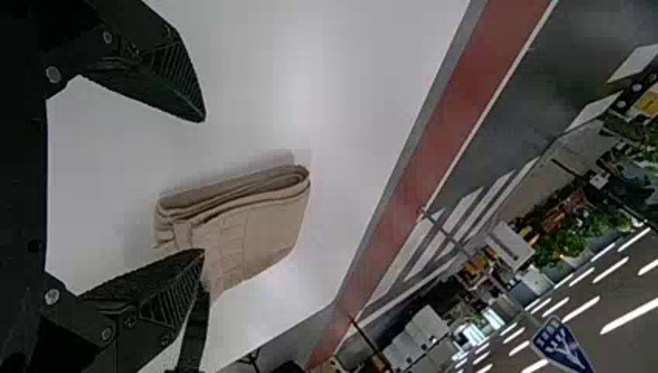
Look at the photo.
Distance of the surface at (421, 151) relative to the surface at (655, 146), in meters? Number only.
6.752
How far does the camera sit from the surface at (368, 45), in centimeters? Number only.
40.1
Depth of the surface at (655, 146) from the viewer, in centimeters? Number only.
647.3
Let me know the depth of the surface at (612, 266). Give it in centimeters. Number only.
724.9
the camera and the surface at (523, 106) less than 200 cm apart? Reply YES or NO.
NO
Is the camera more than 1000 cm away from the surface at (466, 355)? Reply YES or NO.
NO
